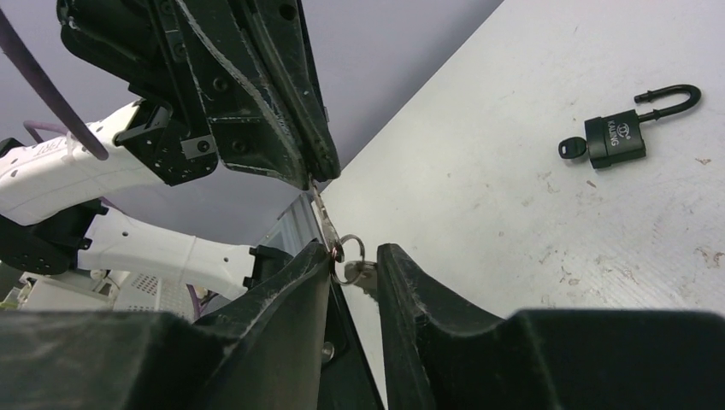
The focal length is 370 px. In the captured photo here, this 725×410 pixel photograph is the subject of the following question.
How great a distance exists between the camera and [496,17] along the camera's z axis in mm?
657

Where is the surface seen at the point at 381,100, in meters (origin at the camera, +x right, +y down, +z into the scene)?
(0.044, -0.210, 0.748)

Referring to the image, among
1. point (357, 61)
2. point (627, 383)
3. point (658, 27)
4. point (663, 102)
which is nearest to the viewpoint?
point (627, 383)

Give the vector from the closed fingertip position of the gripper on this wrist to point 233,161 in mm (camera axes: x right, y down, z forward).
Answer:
(-58, -39, 32)

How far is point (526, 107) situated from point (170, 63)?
0.473 meters

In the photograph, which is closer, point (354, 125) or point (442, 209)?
point (442, 209)

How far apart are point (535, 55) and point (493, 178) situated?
213mm

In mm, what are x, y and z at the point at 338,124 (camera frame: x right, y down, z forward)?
(-42, -162, 751)

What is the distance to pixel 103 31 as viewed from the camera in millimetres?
218

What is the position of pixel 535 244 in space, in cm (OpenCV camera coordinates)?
(19.7, 4.5, 41.4)

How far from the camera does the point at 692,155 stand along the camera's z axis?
34.9 cm

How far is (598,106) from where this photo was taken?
1.446 ft

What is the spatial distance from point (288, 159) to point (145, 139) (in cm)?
20.4

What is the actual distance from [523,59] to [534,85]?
0.214 ft

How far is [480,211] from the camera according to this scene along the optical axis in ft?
1.592

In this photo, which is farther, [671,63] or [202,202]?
[202,202]

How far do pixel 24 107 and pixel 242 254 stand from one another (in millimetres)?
433

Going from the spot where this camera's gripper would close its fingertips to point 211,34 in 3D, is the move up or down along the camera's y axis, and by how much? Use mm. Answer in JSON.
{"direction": "up", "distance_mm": 87}

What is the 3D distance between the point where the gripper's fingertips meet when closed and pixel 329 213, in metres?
0.578

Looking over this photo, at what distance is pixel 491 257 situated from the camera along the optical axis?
0.443 m

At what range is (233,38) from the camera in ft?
0.493

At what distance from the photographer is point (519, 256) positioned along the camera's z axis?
1.376 feet

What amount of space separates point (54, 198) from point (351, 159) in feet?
1.774

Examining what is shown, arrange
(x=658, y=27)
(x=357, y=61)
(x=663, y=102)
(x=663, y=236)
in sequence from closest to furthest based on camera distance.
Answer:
(x=663, y=236), (x=663, y=102), (x=658, y=27), (x=357, y=61)

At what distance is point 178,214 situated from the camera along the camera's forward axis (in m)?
0.766

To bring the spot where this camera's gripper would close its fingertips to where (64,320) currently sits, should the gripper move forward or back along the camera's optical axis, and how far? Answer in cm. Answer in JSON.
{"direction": "back", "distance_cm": 11.6}

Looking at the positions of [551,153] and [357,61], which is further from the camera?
[357,61]
